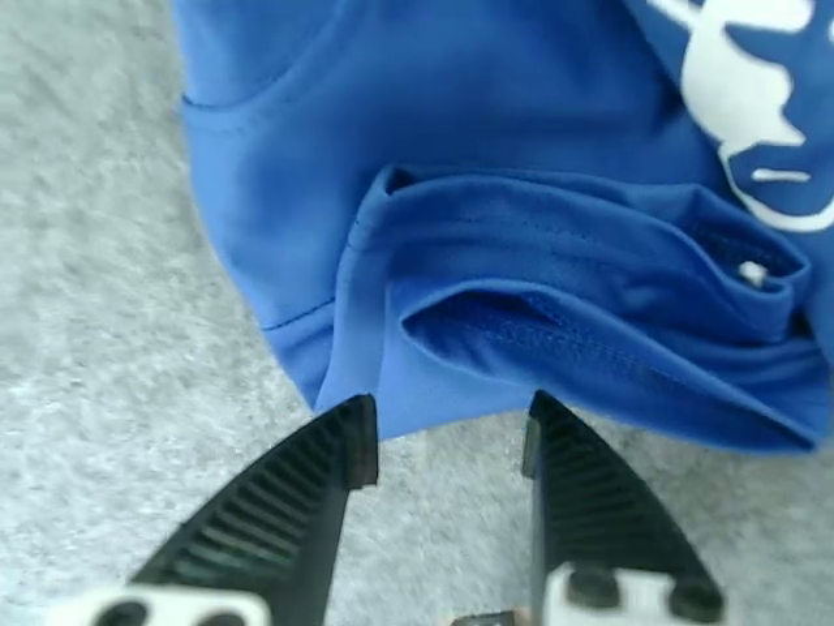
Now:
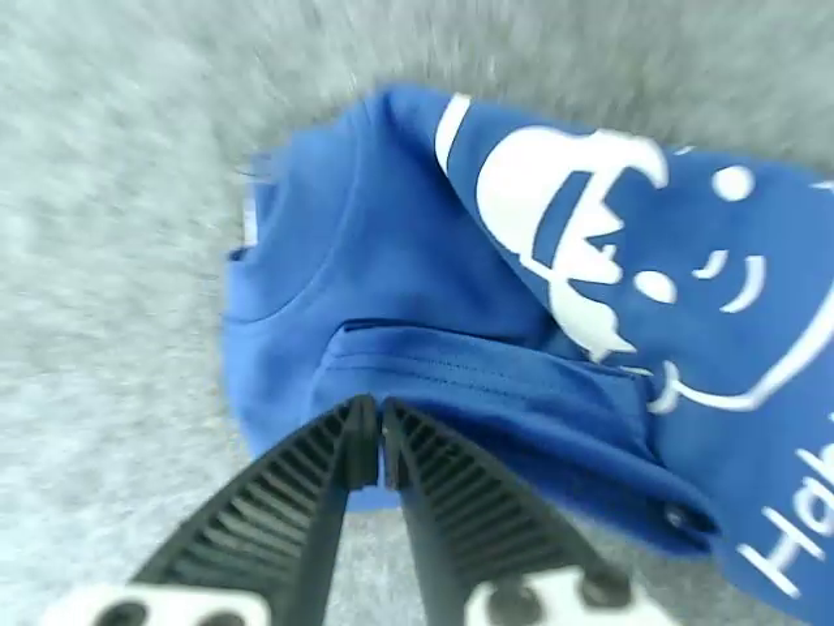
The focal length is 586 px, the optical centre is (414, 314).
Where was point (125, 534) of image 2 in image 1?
[81, 411]
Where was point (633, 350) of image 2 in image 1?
[798, 141]
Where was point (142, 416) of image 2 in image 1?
[77, 257]
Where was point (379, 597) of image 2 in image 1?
[413, 467]
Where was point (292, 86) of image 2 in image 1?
out of view
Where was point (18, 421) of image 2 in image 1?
out of view
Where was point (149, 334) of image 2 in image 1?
[67, 132]
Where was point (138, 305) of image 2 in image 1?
[43, 86]
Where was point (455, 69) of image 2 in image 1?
out of view
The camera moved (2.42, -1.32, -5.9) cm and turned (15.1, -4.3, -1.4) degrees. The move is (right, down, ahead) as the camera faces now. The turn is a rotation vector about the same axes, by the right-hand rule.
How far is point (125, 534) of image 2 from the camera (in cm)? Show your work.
In image 1: (81, 411)
Lens distortion: small
Corrected for the turn = (81, 411) rotated by (-15.1, 4.3, 1.4) degrees = (109, 565)
Disparity in y = 565 - 534 = 31 px
Pixels from centre = 565 - 314 = 251 px
Depth = (focal length × move down - pixels from centre × move ahead) / disparity = (586 × (-1.32) - 251 × (-5.9)) / 31 = (-773.52 - (-1480.9)) / 31 = 707.38 / 31 = 22.8 cm
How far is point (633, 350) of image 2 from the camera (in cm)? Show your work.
In image 1: (798, 141)
Lens distortion: small
Corrected for the turn = (798, 141) rotated by (-15.1, 4.3, 1.4) degrees = (849, 305)
Disparity in x = 849 - 633 = 216 px
Pixels from centre = 849 - 414 = 435 px
Depth = (focal length × move right - pixels from centre × move ahead) / disparity = (586 × 2.42 - 435 × (-5.9)) / 216 = (1418.12 - (-2566.5)) / 216 = 3984.62 / 216 = 18.4 cm
